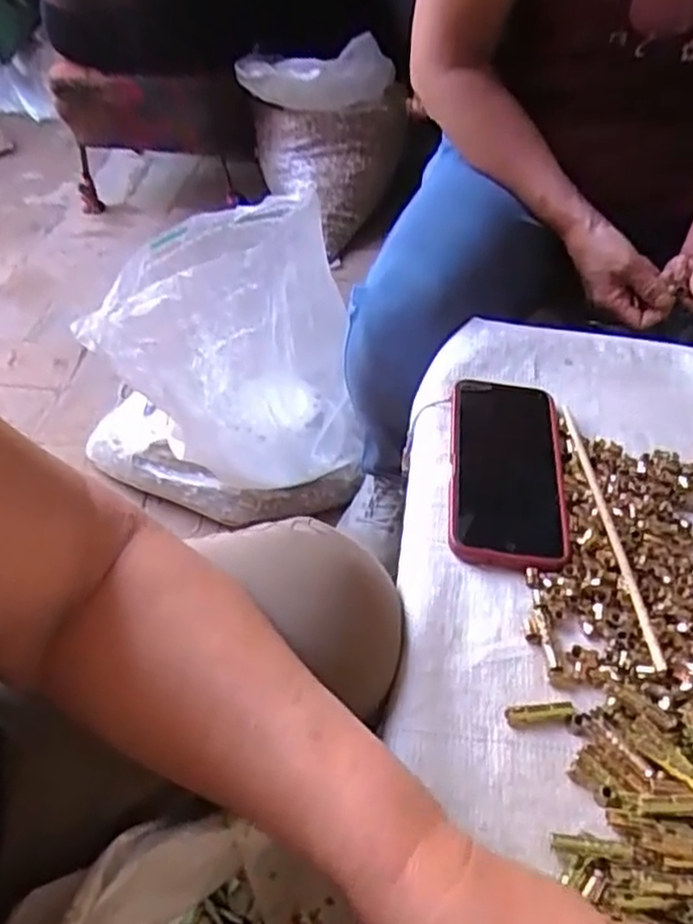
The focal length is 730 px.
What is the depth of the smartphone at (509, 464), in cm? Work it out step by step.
Opposite edges: (510, 385), (510, 570)
Physical size across the view ≈ 13.6 cm
Apparent size = 570 - 385 = 185 px
Distance = focal length × physical size / apparent size = 730 × 13.6 / 185 = 53.7 cm
